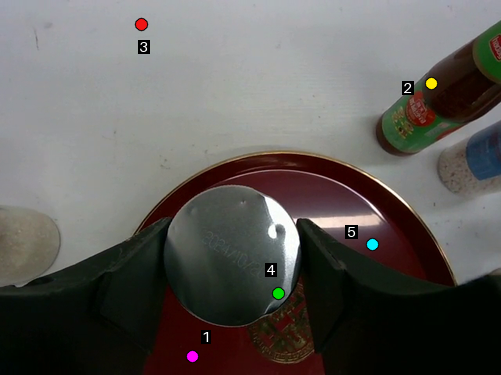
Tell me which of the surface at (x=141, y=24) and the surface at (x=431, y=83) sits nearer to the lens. surface at (x=431, y=83)
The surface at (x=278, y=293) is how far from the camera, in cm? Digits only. 12.1
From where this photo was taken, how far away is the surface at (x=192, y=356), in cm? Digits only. 25.9
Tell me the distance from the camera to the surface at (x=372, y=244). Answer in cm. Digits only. 28.9
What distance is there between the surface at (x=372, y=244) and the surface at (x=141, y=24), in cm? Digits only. 33.2
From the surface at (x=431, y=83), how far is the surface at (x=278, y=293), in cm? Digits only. 21.0
